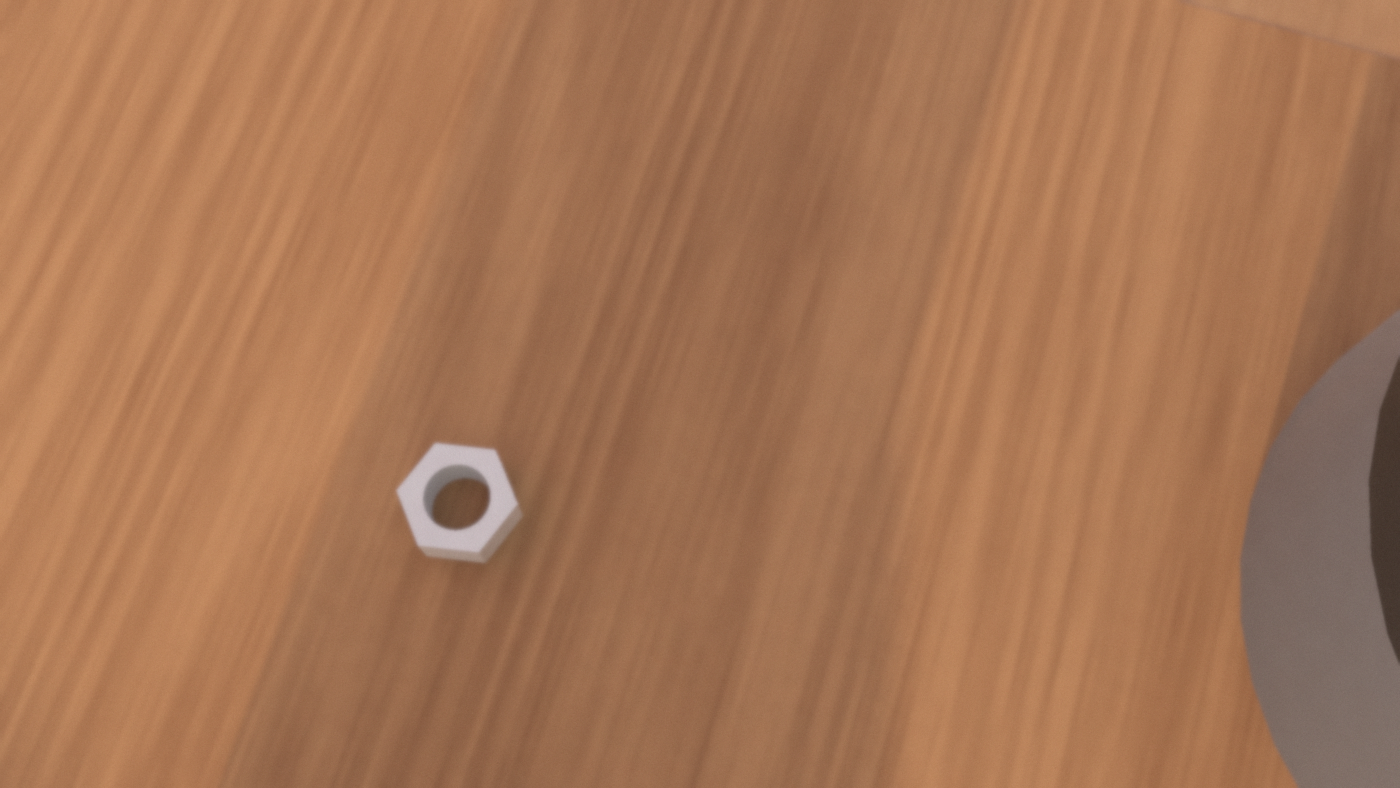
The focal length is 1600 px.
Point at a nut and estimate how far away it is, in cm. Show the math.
Position in the image: (440, 474)
Endpoints: (435, 444), (483, 562)
Size in the image = sqrt((483 - 435)**2 + (562 - 444)**2) = 127 px
True size ~ 1.6 cm
Depth = focal length * true size / size in the image = 1600 * 1.6 / 127 = 20.2 cm
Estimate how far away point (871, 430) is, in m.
0.203
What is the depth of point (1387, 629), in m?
0.156
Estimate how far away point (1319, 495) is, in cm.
17.5
